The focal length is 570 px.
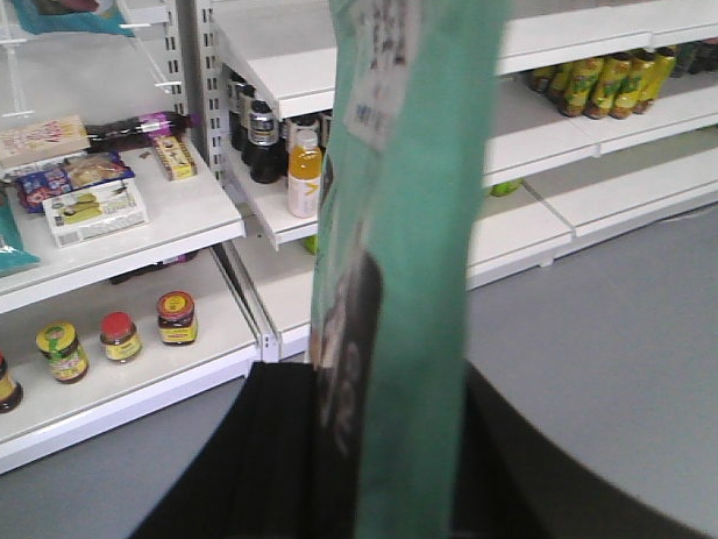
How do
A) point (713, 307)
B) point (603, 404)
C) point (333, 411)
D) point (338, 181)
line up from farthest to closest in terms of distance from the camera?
point (713, 307)
point (603, 404)
point (338, 181)
point (333, 411)

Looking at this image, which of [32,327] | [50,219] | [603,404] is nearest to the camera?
[50,219]

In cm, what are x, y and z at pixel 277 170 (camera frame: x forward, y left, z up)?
(121.1, 17.4, 21.0)

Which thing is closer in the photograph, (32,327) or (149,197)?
(149,197)

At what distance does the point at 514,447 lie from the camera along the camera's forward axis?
0.273 feet

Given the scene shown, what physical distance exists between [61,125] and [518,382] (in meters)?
1.163

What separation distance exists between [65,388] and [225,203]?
0.474 meters

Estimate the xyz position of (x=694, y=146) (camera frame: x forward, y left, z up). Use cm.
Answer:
(195.5, -113.4, 41.9)

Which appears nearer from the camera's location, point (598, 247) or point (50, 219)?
point (50, 219)

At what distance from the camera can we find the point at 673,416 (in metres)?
1.436

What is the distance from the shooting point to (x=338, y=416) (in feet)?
0.297

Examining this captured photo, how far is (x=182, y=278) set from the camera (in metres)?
1.330

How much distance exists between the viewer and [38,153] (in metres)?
1.022

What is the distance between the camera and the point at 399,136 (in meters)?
0.084

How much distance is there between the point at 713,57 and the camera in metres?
1.763

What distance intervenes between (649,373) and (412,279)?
1.641 m

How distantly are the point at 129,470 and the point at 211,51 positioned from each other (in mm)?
859

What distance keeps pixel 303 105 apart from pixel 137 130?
1.342ft

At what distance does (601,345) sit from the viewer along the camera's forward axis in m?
1.557

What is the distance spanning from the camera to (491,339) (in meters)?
1.527

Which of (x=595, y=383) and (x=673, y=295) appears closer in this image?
(x=595, y=383)

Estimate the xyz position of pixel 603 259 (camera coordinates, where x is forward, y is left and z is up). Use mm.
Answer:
(1782, -751, 33)

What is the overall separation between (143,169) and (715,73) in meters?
1.726
